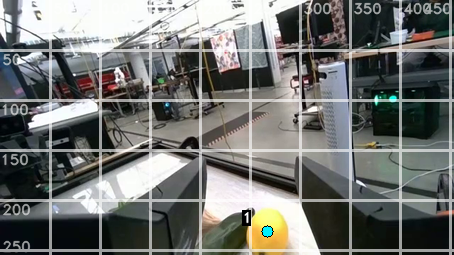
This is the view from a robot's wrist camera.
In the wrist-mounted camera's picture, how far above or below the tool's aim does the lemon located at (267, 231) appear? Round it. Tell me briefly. Around 15 centimeters down, I think.
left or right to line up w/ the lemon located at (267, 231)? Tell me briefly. From what I can see, right.
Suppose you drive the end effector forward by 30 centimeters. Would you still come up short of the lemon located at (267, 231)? No.
